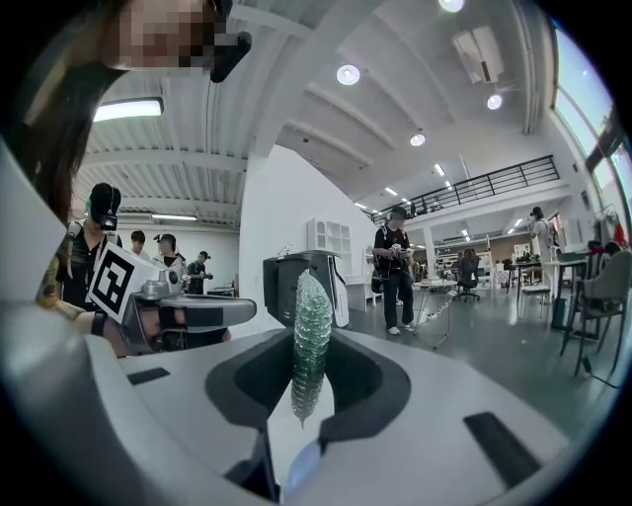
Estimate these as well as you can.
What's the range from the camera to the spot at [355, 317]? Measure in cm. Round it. 240 cm
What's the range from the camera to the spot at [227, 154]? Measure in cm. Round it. 173 cm
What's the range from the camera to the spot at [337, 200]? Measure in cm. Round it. 338 cm
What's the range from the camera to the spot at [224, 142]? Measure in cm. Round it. 150 cm
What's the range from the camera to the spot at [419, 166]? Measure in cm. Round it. 430 cm
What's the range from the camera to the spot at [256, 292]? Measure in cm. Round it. 146 cm
